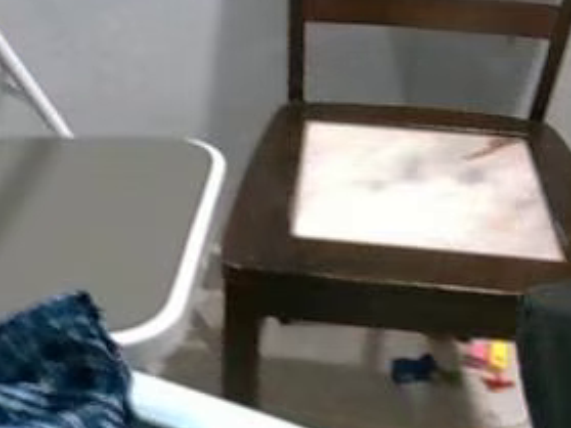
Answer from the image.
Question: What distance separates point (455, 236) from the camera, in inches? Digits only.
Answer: 35.0

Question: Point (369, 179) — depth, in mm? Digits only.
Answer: 981

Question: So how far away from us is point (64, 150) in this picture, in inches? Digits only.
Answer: 40.5

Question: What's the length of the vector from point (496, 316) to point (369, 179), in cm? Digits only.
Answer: 23.6

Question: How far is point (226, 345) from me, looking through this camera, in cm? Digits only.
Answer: 88.6

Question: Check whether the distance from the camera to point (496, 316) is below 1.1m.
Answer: yes

